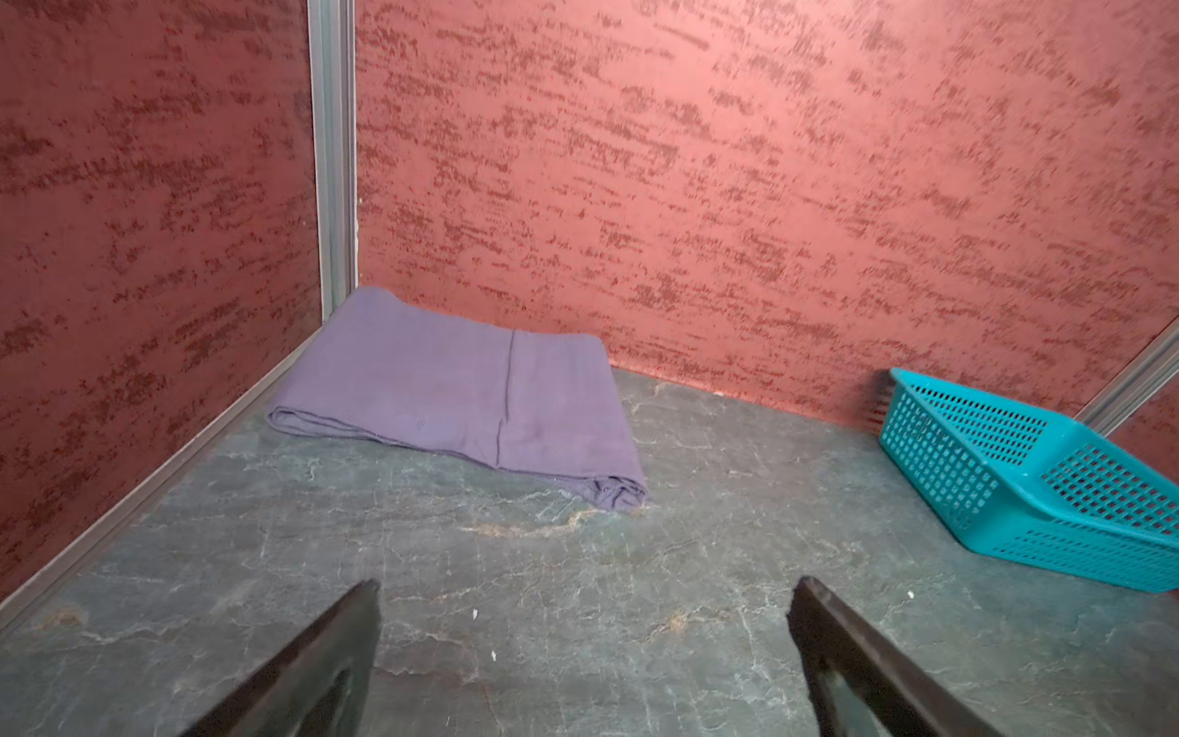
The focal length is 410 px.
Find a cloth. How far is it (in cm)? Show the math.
Pixel: (407, 377)
Endpoints: (304, 352), (629, 429)
Size in pixels = sqrt((629 - 304)^2 + (429 - 352)^2) = 334 px
Real size: about 33.1 cm
Depth = focal length * real size / size in pixels = 410 * 33.1 / 334 = 40.6 cm
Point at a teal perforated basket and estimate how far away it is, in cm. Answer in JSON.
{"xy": [1074, 518], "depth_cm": 41.4}
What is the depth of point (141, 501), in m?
0.336
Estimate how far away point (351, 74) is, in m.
0.466
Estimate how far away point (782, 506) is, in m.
0.472
